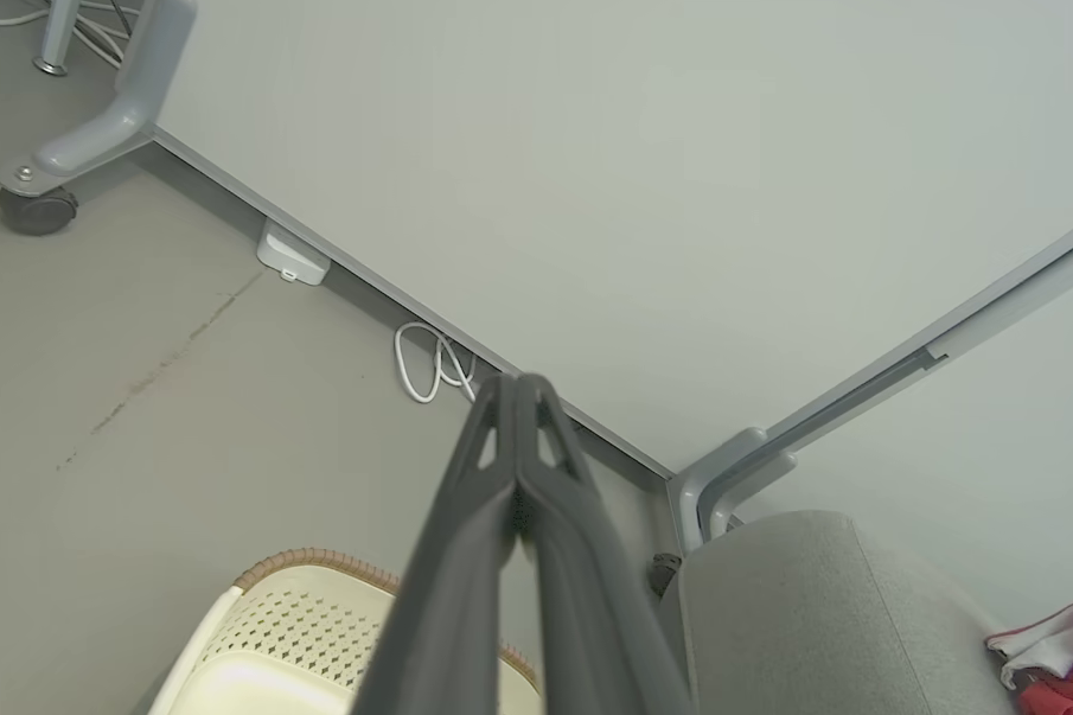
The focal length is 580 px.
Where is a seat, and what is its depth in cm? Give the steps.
Position in the image: (817, 652)
Endpoints: (684, 653), (995, 653)
Span in pixels = 995 - 684 = 311 px
Real span ≈ 30.6 cm
Distance from the camera = focal length * real span / span in pixels = 580 * 30.6 / 311 = 57.1 cm
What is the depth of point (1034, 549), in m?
1.004
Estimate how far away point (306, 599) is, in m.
0.435
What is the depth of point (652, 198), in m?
0.701
